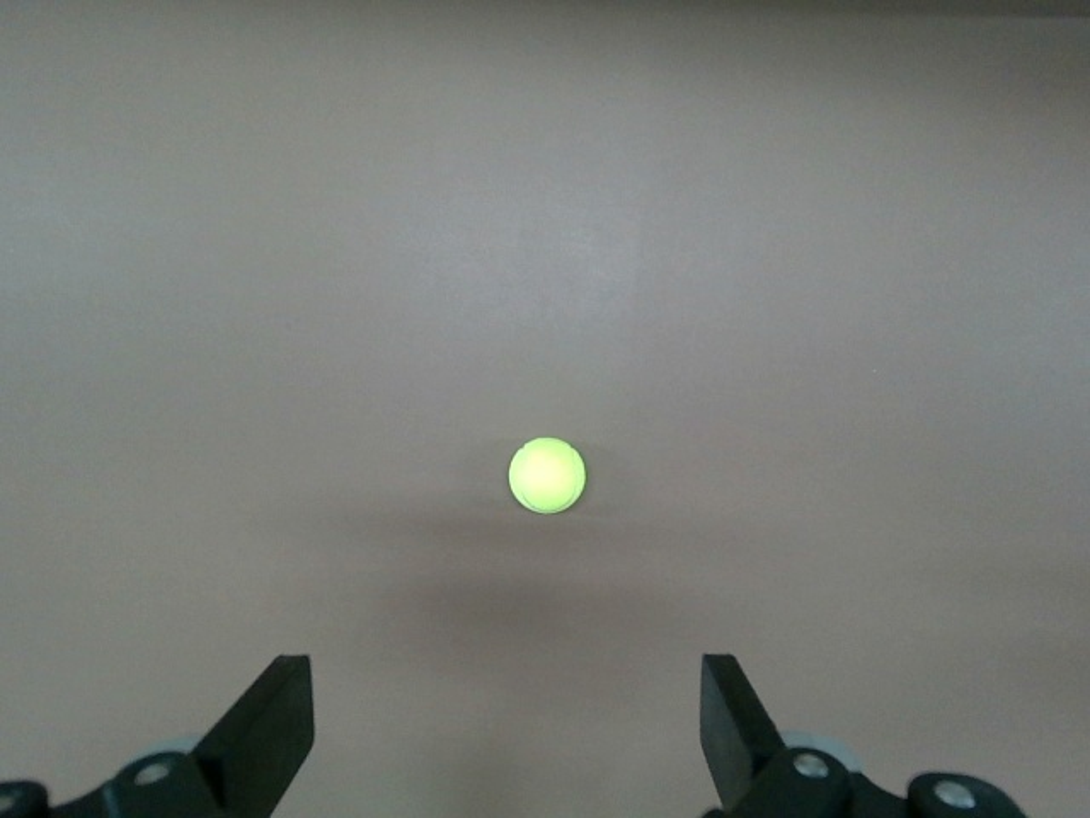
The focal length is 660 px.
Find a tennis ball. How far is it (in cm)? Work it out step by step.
Pixel: (547, 476)
Opposite edges: (510, 476), (585, 476)
Size in pixels = 585 - 510 = 75 px
Real size ≈ 6.4 cm
Distance from the camera = focal length · real size / size in pixels = 660 · 6.4 / 75 = 56.3 cm
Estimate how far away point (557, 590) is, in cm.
61.9
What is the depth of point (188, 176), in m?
0.593
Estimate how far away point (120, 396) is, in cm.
61.1
